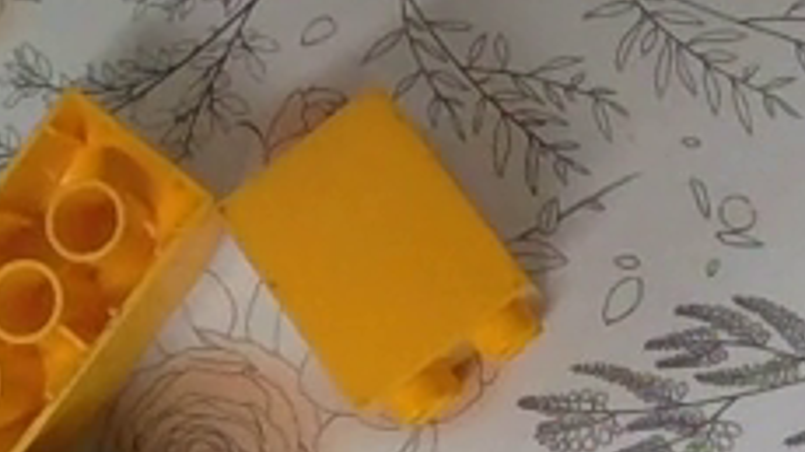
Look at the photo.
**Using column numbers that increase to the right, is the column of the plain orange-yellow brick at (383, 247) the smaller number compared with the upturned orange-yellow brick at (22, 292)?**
No.

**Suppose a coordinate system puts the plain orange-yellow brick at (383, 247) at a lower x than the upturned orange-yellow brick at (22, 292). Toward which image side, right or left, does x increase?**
Left.

